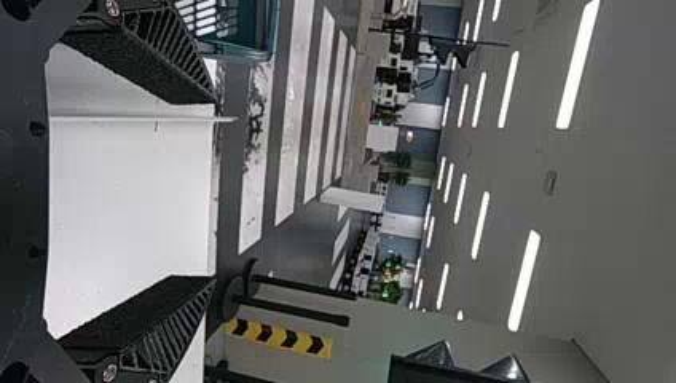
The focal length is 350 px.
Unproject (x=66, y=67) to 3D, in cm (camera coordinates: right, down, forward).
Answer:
(-26.7, -12.0, 33.7)

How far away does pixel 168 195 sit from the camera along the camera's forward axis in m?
0.50

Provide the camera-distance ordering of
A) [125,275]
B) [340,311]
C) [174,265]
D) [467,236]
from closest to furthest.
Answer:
[125,275] → [174,265] → [340,311] → [467,236]

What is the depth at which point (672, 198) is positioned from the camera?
81.28 inches

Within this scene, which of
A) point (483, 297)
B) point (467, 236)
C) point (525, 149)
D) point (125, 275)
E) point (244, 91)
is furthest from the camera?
point (467, 236)

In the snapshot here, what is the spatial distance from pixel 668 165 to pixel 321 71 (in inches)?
126.20

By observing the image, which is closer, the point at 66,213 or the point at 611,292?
the point at 66,213

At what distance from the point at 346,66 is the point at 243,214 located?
147.10 inches

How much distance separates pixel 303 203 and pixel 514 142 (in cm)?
334.3

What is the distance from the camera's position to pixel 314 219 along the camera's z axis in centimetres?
489.7

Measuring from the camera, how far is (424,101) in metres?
12.68

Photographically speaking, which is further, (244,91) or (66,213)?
(244,91)

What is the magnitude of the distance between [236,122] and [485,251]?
16.139ft

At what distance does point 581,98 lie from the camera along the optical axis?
3.35 m

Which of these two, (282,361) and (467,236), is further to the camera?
(467,236)

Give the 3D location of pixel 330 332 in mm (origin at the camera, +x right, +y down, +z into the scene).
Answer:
(-56, 1082, 2611)

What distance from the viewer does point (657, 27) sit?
2.44 metres

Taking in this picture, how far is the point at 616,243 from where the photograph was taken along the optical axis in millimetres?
2487

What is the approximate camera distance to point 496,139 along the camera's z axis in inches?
244.02

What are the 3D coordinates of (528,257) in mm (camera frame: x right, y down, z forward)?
(2169, 774, 3919)

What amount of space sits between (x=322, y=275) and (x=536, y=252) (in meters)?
3.64

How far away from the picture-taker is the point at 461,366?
94.33 inches

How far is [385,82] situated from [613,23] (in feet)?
20.33
